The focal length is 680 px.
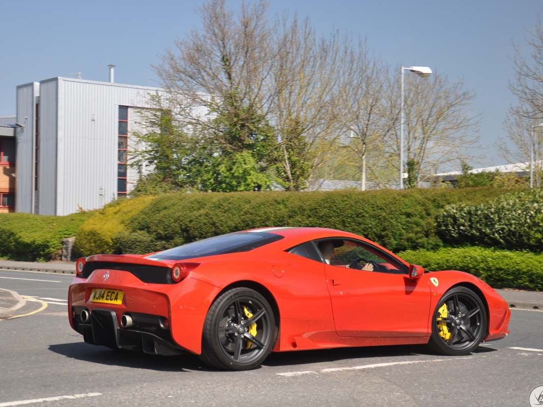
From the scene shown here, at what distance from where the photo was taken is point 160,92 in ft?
135

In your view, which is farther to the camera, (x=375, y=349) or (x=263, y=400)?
(x=375, y=349)

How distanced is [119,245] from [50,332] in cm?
1796

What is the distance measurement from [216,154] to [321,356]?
24139 mm

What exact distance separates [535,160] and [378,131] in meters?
12.9

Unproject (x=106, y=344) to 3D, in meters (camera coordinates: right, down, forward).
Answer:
(-1.50, 1.28, 6.26)

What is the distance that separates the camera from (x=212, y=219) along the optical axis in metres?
24.0

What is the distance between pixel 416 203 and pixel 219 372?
1478cm

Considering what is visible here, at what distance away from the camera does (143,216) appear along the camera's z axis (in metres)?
26.2

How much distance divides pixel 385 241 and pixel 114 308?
1475 centimetres

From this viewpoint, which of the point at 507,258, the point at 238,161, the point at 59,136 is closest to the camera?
the point at 507,258

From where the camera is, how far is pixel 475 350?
312 inches

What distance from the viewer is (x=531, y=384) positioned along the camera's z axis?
5950 mm

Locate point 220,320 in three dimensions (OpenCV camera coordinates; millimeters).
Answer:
(-437, 1013, 5910)

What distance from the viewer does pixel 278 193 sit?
76.2ft

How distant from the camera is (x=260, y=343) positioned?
617 centimetres

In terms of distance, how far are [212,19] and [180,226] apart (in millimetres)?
9774

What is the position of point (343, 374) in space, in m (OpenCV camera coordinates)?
(0.65, 1.55, 6.20)

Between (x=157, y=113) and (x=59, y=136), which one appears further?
(x=59, y=136)

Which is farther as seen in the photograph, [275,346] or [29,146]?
[29,146]

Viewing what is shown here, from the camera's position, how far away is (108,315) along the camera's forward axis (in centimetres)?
607

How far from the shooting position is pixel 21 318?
33.2 feet

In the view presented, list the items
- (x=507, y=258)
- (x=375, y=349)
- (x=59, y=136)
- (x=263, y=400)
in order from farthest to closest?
(x=59, y=136) → (x=507, y=258) → (x=375, y=349) → (x=263, y=400)
